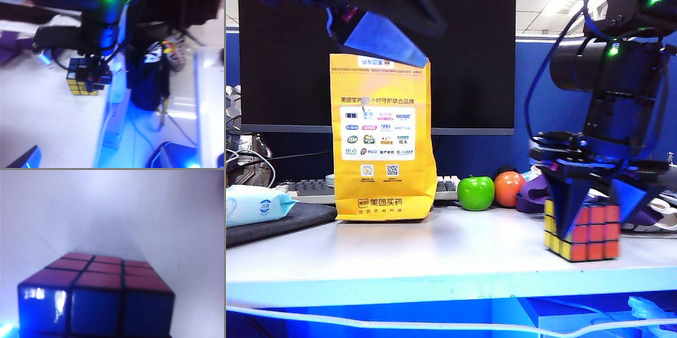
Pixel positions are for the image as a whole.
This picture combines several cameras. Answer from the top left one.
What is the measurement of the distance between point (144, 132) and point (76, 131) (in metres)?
0.809

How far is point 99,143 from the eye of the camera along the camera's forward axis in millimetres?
296

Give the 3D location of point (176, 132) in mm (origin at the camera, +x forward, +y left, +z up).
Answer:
(1041, -401, -313)

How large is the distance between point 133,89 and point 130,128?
0.874ft

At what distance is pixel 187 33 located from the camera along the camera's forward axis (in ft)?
4.261

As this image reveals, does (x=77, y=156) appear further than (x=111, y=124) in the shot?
No

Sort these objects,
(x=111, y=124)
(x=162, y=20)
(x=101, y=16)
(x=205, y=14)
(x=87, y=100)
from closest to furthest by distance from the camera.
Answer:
1. (x=101, y=16)
2. (x=87, y=100)
3. (x=111, y=124)
4. (x=205, y=14)
5. (x=162, y=20)

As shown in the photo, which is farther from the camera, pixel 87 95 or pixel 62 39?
pixel 87 95

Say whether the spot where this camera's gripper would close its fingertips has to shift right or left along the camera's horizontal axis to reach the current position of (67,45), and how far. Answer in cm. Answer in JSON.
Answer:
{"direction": "left", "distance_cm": 6.6}

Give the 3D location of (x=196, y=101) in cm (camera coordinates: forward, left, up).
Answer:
(34.8, -17.8, -3.7)

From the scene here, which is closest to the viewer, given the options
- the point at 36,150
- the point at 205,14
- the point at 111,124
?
the point at 36,150

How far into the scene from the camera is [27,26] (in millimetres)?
395

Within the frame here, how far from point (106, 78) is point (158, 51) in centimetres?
66.6

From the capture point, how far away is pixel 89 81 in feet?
0.940

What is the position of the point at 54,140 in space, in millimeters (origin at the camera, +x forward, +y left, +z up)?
(297, 113, -104)

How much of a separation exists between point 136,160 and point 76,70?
2.743 feet

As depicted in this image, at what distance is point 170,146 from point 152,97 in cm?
31.0

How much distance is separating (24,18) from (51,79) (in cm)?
18.5

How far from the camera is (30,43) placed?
375 millimetres

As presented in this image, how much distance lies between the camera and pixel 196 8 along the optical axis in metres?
0.973

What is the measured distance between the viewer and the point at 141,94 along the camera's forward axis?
0.983m

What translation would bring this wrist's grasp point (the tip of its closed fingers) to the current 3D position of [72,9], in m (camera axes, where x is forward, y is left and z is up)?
(0.101, 0.044, 0.131)

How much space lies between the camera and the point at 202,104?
0.338m

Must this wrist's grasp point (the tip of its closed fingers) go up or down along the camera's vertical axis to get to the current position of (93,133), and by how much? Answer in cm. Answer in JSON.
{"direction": "down", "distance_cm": 5.6}

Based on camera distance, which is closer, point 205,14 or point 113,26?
point 113,26

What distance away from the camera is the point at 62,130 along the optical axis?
30.7cm

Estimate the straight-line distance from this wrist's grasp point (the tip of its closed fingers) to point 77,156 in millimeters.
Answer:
215
